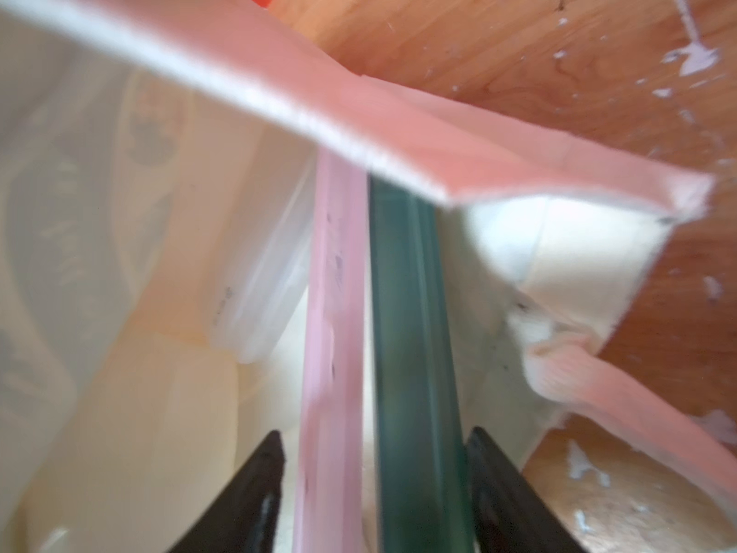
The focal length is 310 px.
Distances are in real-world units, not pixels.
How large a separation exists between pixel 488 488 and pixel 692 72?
172mm

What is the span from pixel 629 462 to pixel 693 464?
20 mm

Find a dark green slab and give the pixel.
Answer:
(408, 335)

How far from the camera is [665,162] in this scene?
125mm

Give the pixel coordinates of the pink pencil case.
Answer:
(332, 335)

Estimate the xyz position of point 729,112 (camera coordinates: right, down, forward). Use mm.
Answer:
(139, -59, 114)

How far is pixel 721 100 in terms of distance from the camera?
11.6cm

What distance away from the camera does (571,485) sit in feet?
0.431

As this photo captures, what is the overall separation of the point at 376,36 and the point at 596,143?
23.4 centimetres

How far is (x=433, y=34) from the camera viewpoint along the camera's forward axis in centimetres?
23.4

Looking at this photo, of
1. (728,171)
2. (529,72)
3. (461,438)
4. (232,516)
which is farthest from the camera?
(529,72)

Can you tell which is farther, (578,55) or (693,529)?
(578,55)

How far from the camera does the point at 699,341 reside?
11.1cm

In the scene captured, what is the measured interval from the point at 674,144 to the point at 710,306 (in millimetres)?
63

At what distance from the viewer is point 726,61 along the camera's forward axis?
117 mm

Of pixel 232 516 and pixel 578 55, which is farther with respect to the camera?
pixel 578 55

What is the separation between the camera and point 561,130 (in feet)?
0.515

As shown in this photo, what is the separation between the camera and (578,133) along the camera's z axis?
151 mm

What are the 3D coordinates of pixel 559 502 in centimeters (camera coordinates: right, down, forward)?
(8.3, 9.1, 13.3)
